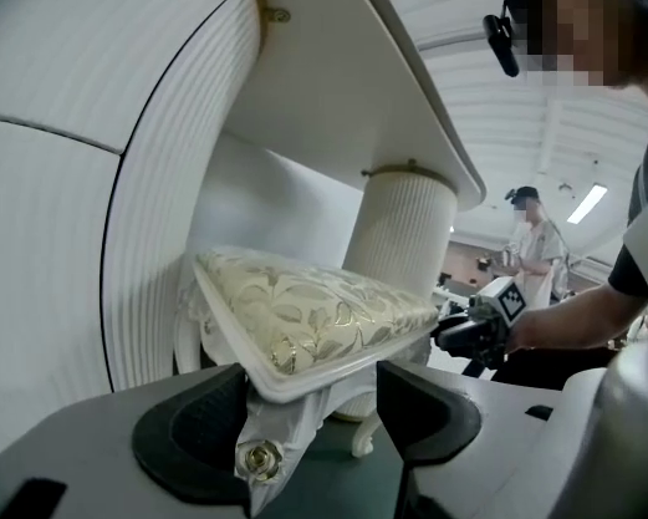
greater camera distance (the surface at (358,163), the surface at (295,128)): The surface at (358,163).
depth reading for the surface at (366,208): 502 mm.
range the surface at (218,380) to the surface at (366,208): 507 mm.
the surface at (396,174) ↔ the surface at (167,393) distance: 552 mm.
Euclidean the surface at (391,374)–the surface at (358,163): 562 mm.
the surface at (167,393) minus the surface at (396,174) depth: -423 mm.
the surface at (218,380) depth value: 56 mm.
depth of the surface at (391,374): 71 mm.
